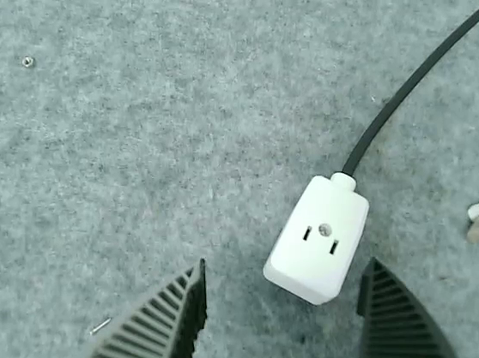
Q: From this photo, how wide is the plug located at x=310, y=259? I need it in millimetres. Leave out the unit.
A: 29
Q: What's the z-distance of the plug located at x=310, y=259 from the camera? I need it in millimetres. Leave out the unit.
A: 151
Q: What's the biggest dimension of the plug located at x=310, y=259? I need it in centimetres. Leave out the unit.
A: 5.7
